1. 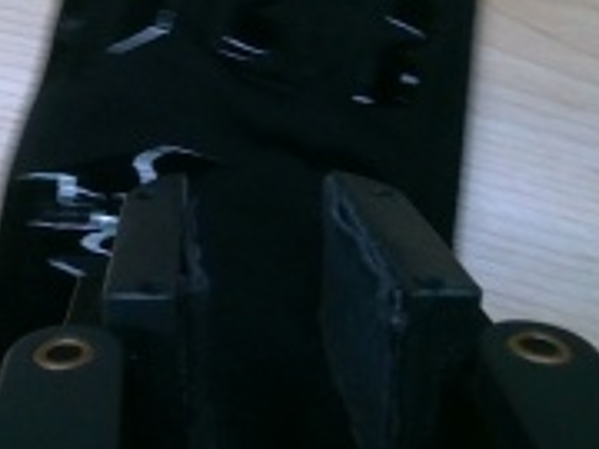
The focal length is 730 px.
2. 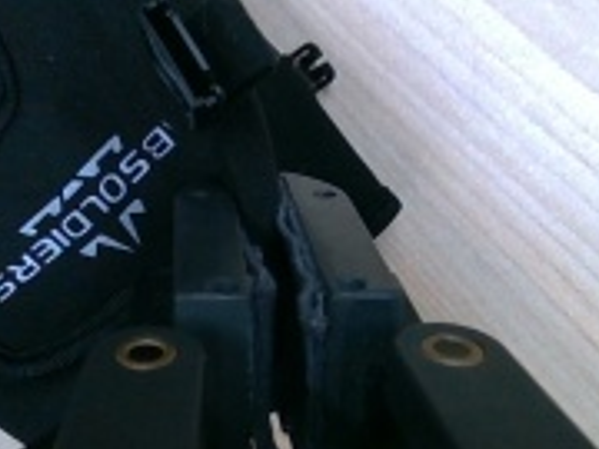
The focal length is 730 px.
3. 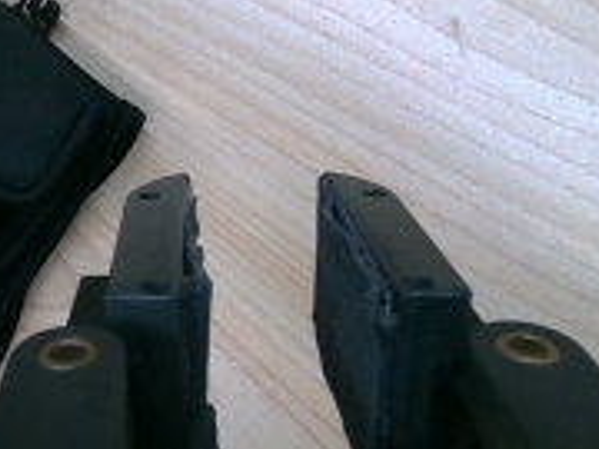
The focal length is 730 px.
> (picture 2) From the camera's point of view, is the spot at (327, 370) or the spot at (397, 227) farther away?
the spot at (397, 227)
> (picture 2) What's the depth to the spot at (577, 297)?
184 mm
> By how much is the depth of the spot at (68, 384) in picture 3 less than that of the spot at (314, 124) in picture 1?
88 mm
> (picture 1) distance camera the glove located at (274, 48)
156 mm
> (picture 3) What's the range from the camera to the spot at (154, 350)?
75 mm
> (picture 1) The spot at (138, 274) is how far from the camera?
77 mm
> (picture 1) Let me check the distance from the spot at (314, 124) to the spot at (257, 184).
18 mm
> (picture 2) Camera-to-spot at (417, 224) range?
181 mm
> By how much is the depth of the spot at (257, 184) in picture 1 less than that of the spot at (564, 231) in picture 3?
22 mm
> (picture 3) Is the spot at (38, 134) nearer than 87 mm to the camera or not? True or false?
false
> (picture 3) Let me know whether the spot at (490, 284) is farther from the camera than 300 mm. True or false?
false
